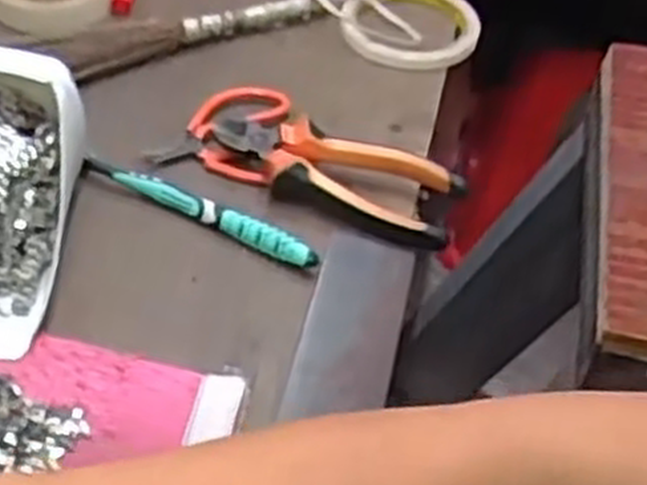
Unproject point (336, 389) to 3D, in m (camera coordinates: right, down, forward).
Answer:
(0.006, 0.074, 0.509)

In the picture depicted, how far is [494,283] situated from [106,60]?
1.561ft

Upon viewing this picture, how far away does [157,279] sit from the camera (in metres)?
0.56

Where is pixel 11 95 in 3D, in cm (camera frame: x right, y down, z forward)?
(-18.1, -8.6, 55.6)

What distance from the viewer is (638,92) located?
77.4cm

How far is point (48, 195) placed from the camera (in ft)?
1.75

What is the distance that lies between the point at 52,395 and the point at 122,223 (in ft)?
0.44

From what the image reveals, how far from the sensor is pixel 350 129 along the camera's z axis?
65.8cm

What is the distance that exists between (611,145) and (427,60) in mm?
139

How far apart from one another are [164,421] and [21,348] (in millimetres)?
85

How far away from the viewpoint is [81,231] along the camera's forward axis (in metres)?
0.57

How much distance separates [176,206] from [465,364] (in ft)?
1.92

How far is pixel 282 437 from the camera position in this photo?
402mm

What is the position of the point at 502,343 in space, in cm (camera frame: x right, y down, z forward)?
(17.9, 10.4, 106.9)

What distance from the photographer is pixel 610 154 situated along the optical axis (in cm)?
72.0

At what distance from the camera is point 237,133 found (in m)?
0.61

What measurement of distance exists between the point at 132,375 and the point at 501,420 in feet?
0.62

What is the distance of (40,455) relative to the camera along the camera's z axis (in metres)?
0.45
